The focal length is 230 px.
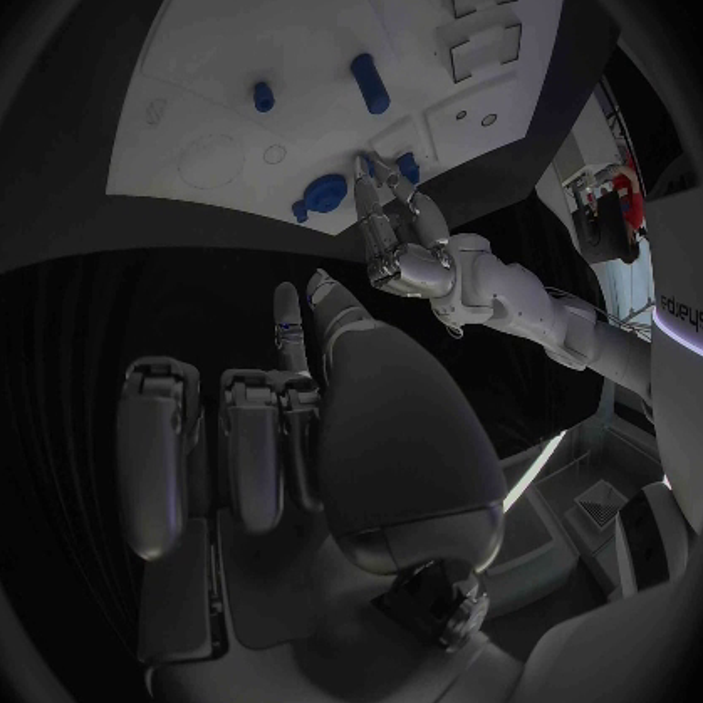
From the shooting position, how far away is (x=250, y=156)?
0.17 m

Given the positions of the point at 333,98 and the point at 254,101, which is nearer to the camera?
the point at 254,101

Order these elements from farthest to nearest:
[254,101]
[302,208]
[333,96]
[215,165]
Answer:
[302,208]
[215,165]
[333,96]
[254,101]

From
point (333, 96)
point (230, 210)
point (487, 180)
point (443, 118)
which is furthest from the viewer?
point (487, 180)

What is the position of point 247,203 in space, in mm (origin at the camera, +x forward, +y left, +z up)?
(236, 125, 146)

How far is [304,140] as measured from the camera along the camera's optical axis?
17.4 centimetres

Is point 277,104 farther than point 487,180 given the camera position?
No

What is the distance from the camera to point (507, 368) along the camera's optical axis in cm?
108.8

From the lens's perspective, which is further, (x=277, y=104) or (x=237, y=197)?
(x=237, y=197)

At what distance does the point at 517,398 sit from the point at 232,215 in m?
1.43

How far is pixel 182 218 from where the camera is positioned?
0.20 m

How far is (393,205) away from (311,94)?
0.29 m

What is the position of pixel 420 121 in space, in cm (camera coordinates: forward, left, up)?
(19.5, -8.0, 20.2)

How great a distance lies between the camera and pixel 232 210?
23.5 cm

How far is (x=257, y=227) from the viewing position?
30.3 cm

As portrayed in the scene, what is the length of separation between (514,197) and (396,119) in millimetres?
596

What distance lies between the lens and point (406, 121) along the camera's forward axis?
0.627 ft

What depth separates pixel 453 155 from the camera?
272 mm

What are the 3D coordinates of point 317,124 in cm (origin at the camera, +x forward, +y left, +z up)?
(16.0, 2.6, 16.1)

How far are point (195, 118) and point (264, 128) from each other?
0.183 ft

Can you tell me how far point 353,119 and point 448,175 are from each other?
253mm

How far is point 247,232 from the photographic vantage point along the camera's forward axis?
0.993 ft

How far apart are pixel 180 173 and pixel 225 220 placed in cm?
10.8
